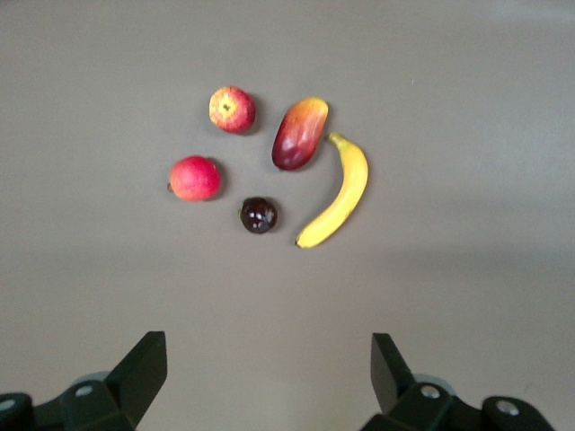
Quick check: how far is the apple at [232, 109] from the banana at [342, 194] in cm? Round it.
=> approx. 21 cm
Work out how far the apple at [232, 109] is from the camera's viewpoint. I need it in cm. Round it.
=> approx. 52 cm
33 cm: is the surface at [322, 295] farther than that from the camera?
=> yes
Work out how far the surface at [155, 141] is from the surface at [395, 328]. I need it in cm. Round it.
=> approx. 53 cm
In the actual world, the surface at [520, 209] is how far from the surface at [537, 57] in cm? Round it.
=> approx. 22 cm
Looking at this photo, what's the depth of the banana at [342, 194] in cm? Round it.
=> approx. 54 cm
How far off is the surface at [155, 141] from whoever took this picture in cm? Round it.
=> approx. 61 cm
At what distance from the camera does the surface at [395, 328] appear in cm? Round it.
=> approx. 59 cm
